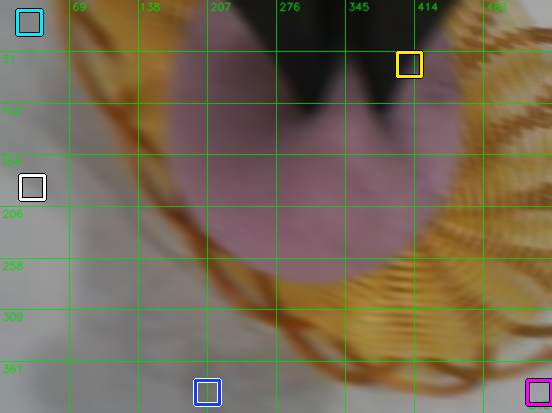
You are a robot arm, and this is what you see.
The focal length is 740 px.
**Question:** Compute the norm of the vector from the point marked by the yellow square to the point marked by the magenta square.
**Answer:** 171 millimeters

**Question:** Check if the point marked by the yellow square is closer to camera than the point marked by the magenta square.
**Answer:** Yes

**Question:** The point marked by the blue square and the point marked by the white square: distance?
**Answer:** 76 millimeters

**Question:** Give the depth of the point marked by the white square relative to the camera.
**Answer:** 213 millimeters

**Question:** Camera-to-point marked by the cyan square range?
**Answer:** 227 millimeters

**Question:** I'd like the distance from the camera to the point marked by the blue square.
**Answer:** 220 millimeters

